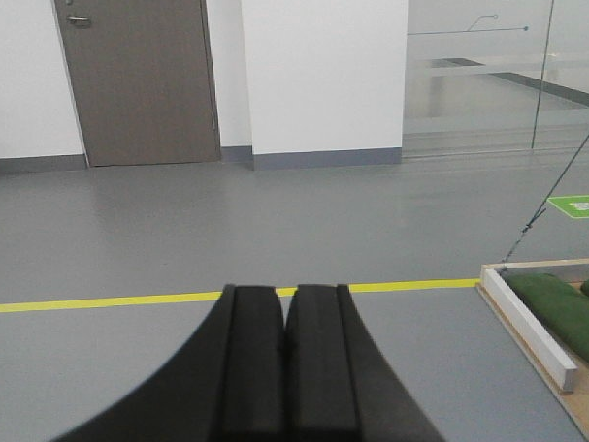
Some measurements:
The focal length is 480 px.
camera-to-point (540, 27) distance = 9.5 feet
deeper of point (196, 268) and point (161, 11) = Point (161, 11)
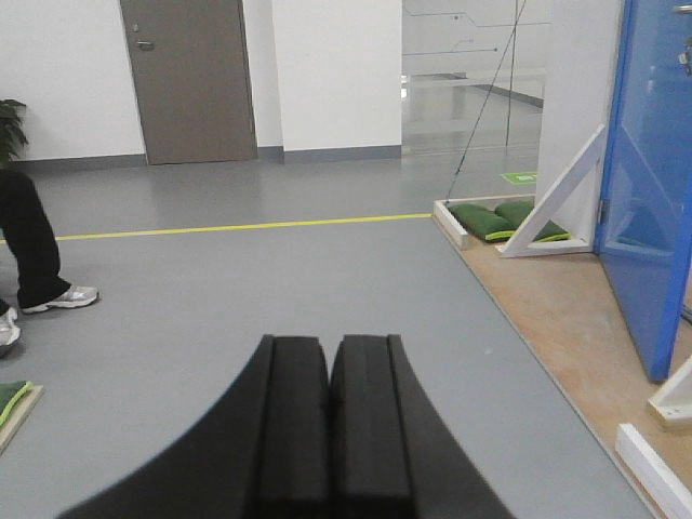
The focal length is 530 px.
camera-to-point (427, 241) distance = 8.7 feet
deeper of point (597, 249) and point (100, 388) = Point (597, 249)
